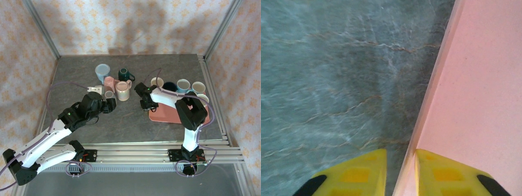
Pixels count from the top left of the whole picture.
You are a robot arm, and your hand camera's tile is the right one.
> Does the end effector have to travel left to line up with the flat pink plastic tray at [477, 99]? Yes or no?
no
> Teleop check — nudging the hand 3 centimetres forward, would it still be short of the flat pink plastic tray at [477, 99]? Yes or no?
no
